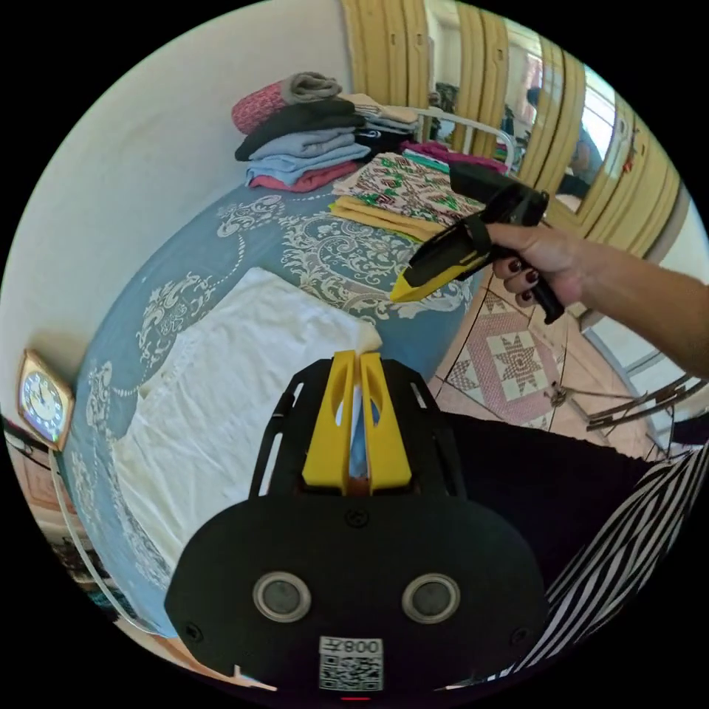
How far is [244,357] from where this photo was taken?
0.34 m

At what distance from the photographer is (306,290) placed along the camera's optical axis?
396 mm

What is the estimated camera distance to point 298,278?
0.41 meters

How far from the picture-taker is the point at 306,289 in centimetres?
39.7

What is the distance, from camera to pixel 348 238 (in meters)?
0.45

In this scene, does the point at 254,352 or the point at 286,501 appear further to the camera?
the point at 254,352

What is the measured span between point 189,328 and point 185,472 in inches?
12.07

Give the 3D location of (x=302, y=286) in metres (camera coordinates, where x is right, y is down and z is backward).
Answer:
(-0.112, -0.154, -0.402)

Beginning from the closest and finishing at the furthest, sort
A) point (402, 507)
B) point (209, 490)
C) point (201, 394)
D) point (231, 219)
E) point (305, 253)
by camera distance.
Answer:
1. point (402, 507)
2. point (209, 490)
3. point (201, 394)
4. point (305, 253)
5. point (231, 219)

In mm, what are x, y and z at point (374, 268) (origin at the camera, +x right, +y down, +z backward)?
(37, -193, -406)

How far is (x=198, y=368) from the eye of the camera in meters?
0.34

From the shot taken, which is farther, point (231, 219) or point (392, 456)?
point (231, 219)

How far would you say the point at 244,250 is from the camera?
1.524ft

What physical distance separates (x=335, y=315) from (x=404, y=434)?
29.5cm

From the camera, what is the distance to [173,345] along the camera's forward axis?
1.203 ft

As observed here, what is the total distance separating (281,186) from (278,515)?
864 mm

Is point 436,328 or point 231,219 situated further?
point 231,219

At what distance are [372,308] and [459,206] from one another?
345 millimetres

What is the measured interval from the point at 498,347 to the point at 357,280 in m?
1.04

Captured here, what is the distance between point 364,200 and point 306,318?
0.36 m

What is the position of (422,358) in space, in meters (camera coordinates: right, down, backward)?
(0.109, -0.005, -0.338)

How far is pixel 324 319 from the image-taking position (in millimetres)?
344

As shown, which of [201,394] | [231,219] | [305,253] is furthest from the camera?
[231,219]
